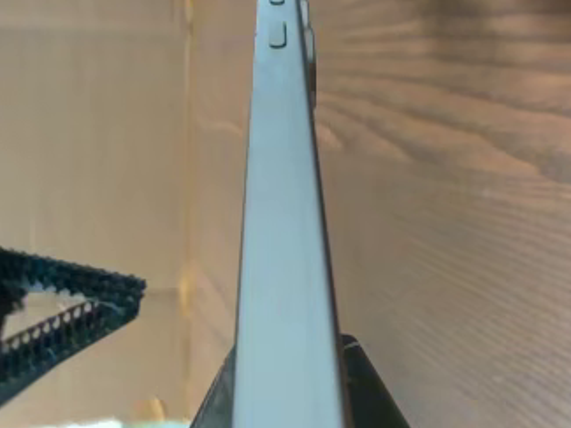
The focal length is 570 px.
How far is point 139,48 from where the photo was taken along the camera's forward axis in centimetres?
79.4

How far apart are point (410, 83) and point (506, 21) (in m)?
0.071

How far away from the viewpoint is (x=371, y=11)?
0.316 m

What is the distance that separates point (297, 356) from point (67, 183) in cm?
79.4

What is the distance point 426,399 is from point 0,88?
2.283 feet

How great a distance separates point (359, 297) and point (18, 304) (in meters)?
0.194

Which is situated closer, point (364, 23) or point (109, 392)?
point (364, 23)

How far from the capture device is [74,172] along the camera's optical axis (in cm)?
79.7

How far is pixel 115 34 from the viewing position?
78.0 centimetres

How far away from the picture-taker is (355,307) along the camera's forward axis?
346mm

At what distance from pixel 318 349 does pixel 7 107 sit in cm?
79.9

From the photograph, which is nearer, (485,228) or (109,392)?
(485,228)

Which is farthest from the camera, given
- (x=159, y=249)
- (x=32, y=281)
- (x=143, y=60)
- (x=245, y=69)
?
(x=159, y=249)

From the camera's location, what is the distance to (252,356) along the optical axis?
0.067 meters

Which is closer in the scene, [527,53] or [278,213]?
[278,213]

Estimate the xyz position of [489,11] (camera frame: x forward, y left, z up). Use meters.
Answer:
(0.225, -0.082, 0.082)

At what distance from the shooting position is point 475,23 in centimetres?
23.4

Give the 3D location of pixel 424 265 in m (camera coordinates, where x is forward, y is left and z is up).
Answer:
(0.277, -0.067, -0.025)

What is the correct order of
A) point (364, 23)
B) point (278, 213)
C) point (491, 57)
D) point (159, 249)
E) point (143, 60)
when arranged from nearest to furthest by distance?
point (278, 213)
point (491, 57)
point (364, 23)
point (143, 60)
point (159, 249)

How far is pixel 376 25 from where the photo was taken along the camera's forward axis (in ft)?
1.023

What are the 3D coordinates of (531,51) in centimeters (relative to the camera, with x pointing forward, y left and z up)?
(20.6, -9.0, 6.0)

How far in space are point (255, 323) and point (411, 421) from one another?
247mm

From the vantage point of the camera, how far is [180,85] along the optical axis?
820 mm
